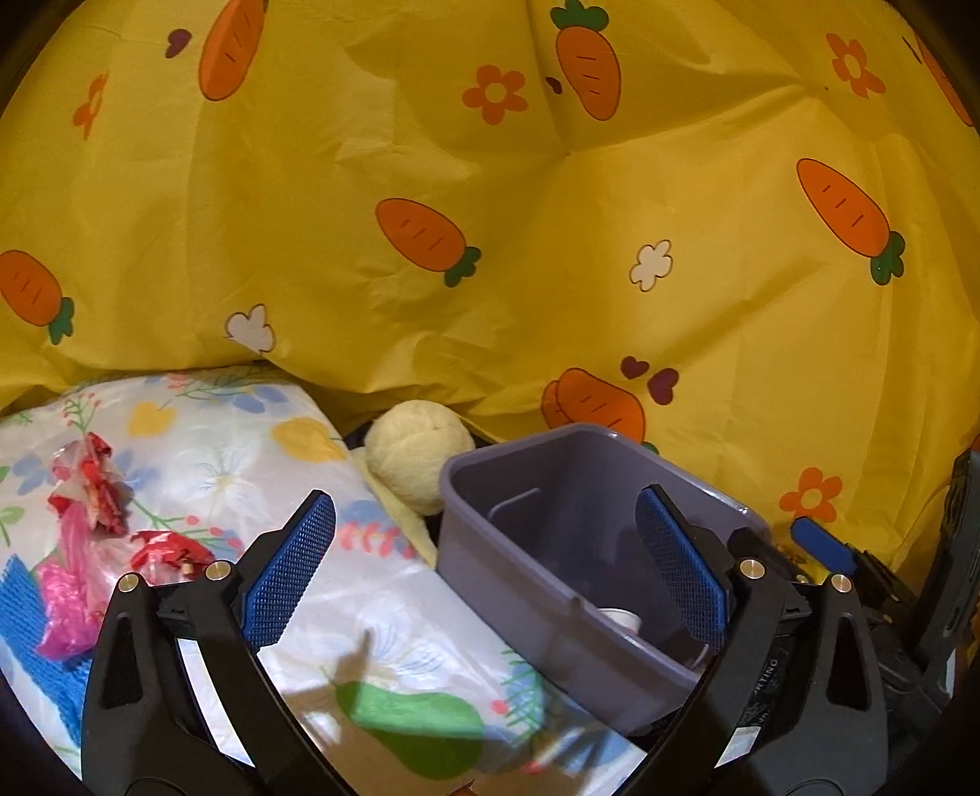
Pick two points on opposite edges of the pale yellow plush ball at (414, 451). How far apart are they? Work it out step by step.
Real size ≈ 11.9 cm
Endpoints: (393, 492), (439, 404)
Size in pixels = √((439 − 393)² + (492 − 404)²) = 99 px
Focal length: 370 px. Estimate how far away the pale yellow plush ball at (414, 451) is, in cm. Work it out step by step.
Depth = focal length × real size / size in pixels = 370 × 11.9 / 99 = 44.5 cm
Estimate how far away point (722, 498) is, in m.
0.294
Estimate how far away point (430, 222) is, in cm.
45.0
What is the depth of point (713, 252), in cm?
35.2
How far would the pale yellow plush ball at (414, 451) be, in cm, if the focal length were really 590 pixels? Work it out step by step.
Depth = focal length × real size / size in pixels = 590 × 11.9 / 99 = 70.9 cm
